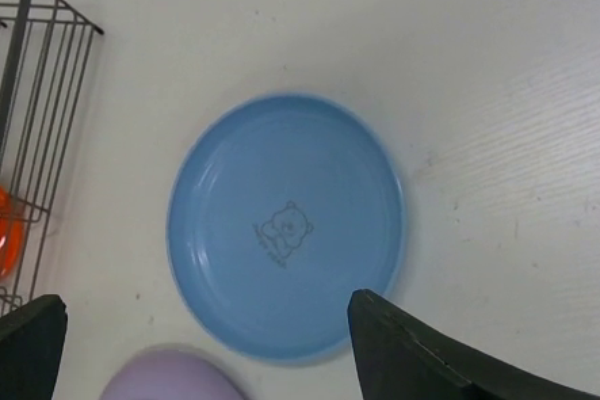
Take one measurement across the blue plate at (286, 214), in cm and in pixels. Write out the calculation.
Actual size ≈ 19.8 cm
Edges: (204, 326), (366, 127)
Size in the image = √((366 - 204)² + (326 - 127)²) = 257 px
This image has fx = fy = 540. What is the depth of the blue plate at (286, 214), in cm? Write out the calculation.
Depth = focal length × actual size / size in the image = 540 × 19.8 / 257 = 41.6 cm
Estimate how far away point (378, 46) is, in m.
0.381
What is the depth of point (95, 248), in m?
0.530
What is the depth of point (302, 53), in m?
0.414
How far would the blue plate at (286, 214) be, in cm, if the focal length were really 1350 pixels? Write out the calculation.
Depth = focal length × actual size / size in the image = 1350 × 19.8 / 257 = 104.0 cm
